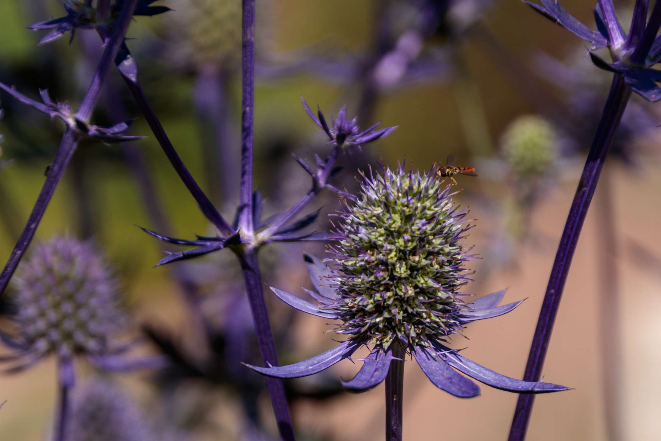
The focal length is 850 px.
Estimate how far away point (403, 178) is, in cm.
13.6
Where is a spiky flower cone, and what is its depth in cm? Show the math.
Location: (401, 260)
Edges: (387, 346), (410, 172)
Size in pixels = sqrt((410 - 387)**2 + (346 - 172)**2) = 176 px
Physical size ~ 2.8 cm
Depth = focal length * physical size / size in pixels = 850 * 2.8 / 176 = 13.5 cm
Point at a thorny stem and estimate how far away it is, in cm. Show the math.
Location: (172, 151)
Edges: (117, 60), (225, 234)
Size in pixels = sqrt((225 - 117)**2 + (234 - 60)**2) = 205 px
Physical size ~ 3.0 cm
Depth = focal length * physical size / size in pixels = 850 * 3.0 / 205 = 12.4 cm
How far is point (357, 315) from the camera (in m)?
0.132
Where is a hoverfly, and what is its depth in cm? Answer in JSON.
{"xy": [453, 169], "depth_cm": 16.8}
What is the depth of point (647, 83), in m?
0.116
